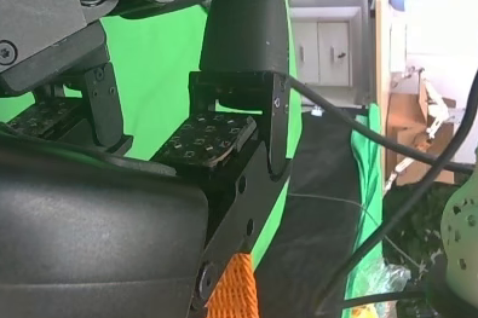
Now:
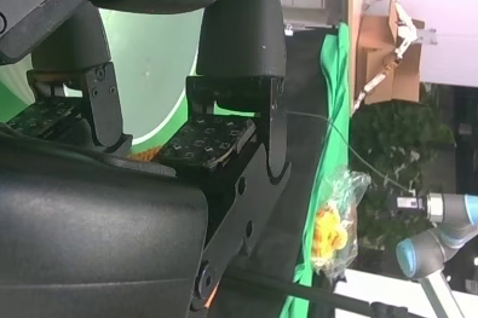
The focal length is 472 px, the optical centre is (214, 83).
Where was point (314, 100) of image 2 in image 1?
[345, 185]
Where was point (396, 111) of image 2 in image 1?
[429, 191]
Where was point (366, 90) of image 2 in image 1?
[397, 170]
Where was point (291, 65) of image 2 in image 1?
[320, 146]
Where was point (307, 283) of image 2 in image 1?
out of view
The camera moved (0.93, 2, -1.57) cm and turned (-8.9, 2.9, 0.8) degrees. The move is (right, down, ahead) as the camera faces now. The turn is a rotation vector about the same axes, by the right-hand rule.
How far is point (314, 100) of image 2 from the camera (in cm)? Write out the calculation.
Match in image 1: (345, 185)
Lens distortion: small
Corrected for the turn = (345, 185) rotated by (8.9, -2.9, -0.8) degrees = (318, 108)
Shift in y = 108 - 100 = 8 px, too small to triangulate
Estimated depth ≈ 125.8 cm
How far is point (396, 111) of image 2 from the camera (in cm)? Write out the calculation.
Match in image 1: (429, 191)
Lens distortion: small
Corrected for the turn = (429, 191) rotated by (8.9, -2.9, -0.8) degrees = (397, 112)
Shift in x = 397 - 396 = 1 px, too small to triangulate
Estimated depth ≈ 495.4 cm
